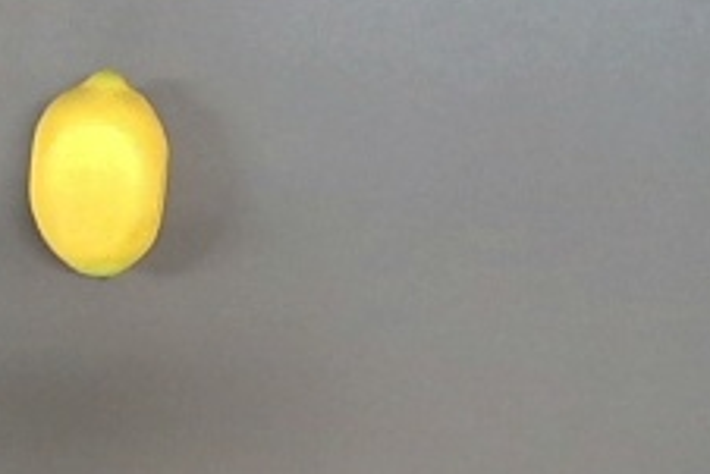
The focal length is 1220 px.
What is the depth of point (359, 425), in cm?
59.4
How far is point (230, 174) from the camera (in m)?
0.577
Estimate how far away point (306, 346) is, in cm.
58.8
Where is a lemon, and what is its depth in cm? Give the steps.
Position in the image: (95, 174)
Edge pixels: (98, 73), (98, 277)
Size in pixels = 277 − 73 = 204 px
Physical size ≈ 9.1 cm
Distance = focal length × physical size ÷ size in pixels = 1220 × 9.1 ÷ 204 = 54.4 cm
